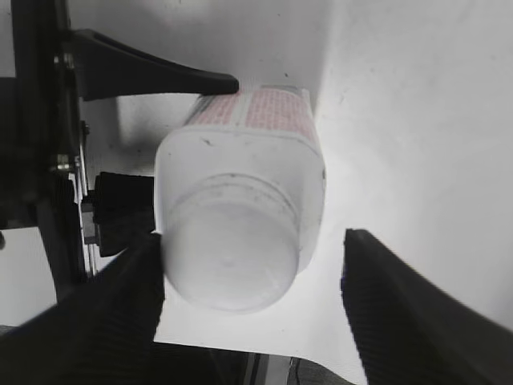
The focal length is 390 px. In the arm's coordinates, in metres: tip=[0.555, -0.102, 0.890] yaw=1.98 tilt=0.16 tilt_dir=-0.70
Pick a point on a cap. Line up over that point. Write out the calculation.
Cap: pixel (228, 257)
Going straight down, the gripper lands at: (254, 260)
Gap right in the picture ~ -0.005 m
Gap up in the picture ~ 0.011 m
Picture right, in the arm's axes = (cos(yaw), sin(yaw)) = (cos(1.98), sin(1.98)) = (-0.398, 0.917)
Picture up, in the arm's axes = (-sin(yaw), cos(yaw)) = (-0.917, -0.398)
Move = gap right * picture right + gap up * picture up = -0.005 * (-0.398, 0.917) + 0.011 * (-0.917, -0.398) = (-0.008, -0.009) m
Target = tip + move = (0.555, -0.102) + (-0.008, -0.009) = (0.547, -0.111) m
Distance to move = sqrt((-0.008)**2 + (-0.009)**2) = 0.012 m
Already lined up (within 0.02 m)? 0.012 < 0.02, so yes
